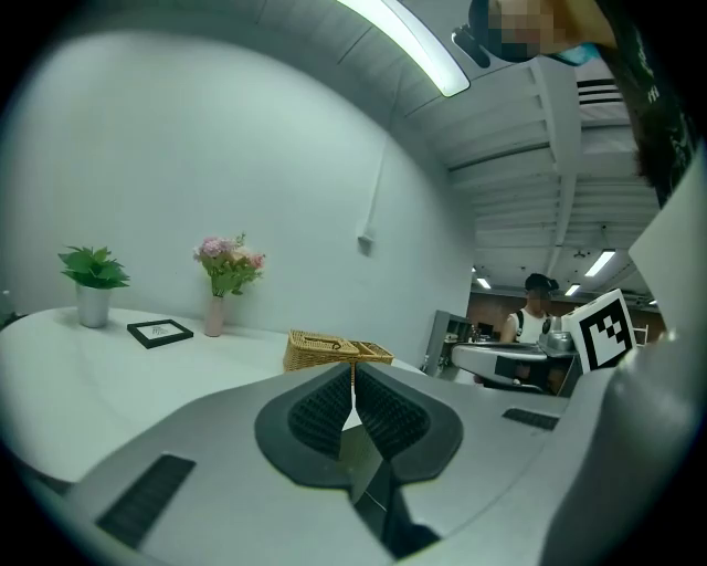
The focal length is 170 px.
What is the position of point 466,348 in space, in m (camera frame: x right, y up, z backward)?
(0.123, -0.072, -0.154)

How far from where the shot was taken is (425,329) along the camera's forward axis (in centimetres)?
140.7

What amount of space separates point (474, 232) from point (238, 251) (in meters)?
2.909

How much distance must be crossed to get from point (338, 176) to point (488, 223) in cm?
296.1

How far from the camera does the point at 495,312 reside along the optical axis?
4461mm

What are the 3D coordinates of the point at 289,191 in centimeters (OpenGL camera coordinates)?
(-28.8, 41.3, -68.1)

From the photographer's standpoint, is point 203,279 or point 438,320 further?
point 438,320

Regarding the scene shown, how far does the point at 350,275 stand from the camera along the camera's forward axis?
901 millimetres

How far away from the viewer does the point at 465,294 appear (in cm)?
200.0

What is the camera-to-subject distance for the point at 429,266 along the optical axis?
4.506 ft

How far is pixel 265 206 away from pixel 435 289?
1471 mm

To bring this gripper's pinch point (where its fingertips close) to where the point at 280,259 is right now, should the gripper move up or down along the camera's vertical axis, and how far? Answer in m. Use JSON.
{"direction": "up", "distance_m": 0.153}

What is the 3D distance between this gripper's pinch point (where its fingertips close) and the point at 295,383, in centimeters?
5.1

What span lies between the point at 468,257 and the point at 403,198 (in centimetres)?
152.4

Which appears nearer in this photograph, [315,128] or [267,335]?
[267,335]

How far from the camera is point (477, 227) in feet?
8.533

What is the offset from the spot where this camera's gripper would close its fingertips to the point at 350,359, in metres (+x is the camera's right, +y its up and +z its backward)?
(-0.015, -0.155, -0.314)

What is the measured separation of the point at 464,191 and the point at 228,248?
272.6cm

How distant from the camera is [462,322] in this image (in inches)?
64.50

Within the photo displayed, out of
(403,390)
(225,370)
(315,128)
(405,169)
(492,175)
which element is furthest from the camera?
(492,175)

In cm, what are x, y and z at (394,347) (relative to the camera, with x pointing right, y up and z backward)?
(30.5, -47.9, -115.8)

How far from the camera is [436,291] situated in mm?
1484

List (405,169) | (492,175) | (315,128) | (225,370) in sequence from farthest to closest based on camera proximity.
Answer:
(492,175) → (405,169) → (315,128) → (225,370)

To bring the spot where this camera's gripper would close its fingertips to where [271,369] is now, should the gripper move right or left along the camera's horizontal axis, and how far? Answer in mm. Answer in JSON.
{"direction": "left", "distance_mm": 225}

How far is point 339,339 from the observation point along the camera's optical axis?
0.517m

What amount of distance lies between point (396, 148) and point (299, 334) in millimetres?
1434

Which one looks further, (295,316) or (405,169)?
(405,169)
